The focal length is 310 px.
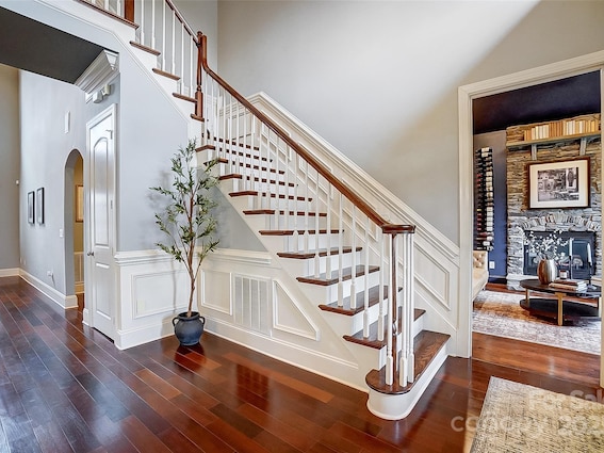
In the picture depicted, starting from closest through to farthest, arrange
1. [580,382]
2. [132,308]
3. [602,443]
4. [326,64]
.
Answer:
[602,443]
[580,382]
[132,308]
[326,64]

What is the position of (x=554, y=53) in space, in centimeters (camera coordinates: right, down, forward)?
(189, -129, 238)

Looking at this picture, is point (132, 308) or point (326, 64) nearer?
point (132, 308)

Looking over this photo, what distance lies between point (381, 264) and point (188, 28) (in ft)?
11.2

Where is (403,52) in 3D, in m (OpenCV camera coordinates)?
(0.98, -1.69, 3.07)

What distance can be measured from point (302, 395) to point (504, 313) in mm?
3242

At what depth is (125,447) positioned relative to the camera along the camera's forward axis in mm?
1631

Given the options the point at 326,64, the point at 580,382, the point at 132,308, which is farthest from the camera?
the point at 326,64

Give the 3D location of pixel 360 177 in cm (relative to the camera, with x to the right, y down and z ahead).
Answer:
(60, -51, 326)

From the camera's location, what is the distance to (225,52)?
4.96 meters

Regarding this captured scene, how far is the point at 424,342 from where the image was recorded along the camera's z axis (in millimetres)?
2610

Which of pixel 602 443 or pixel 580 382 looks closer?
pixel 602 443

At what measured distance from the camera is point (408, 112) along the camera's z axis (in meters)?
3.04

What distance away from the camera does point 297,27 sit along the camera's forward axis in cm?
397

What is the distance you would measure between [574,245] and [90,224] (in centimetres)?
708

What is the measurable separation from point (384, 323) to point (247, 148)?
2682 millimetres

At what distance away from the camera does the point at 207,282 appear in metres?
3.43

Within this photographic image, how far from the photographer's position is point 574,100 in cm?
470

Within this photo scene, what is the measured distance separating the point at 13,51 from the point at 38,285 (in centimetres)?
428

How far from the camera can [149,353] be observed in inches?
112

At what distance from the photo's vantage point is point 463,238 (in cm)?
274

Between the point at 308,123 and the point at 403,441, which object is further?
the point at 308,123

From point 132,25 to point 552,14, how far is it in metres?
3.63
